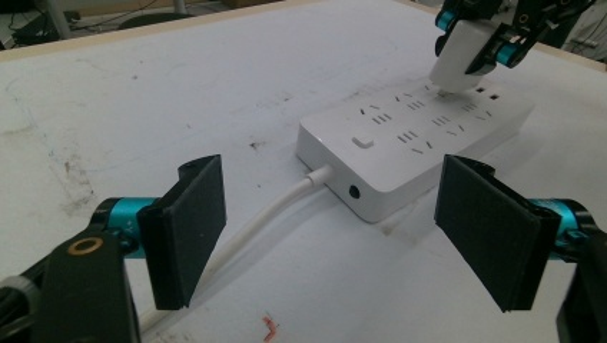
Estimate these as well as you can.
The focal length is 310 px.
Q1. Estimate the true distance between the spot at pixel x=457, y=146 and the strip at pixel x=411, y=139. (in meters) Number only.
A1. 0.034

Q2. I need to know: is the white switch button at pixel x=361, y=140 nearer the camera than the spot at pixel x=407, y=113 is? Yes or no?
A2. yes

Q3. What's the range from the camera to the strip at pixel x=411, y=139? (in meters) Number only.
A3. 0.221

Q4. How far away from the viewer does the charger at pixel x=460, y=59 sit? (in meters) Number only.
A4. 0.242

